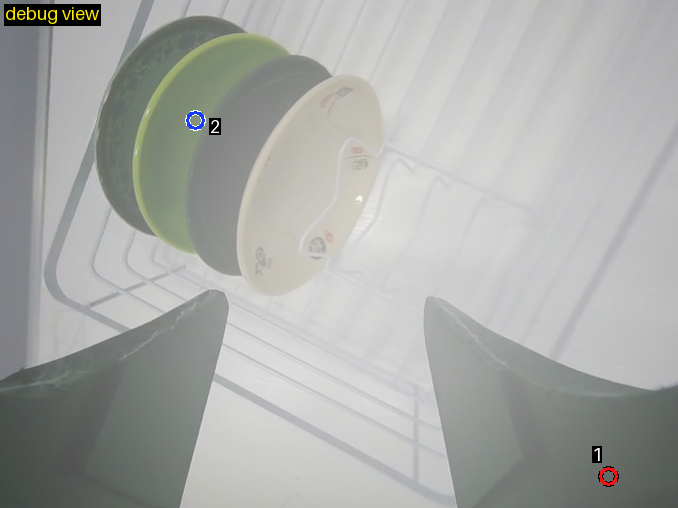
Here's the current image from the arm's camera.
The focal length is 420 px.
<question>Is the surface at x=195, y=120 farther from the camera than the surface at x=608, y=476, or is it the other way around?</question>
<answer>The surface at x=195, y=120</answer>
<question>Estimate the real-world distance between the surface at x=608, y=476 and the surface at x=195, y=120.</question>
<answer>About 9.8 inches</answer>
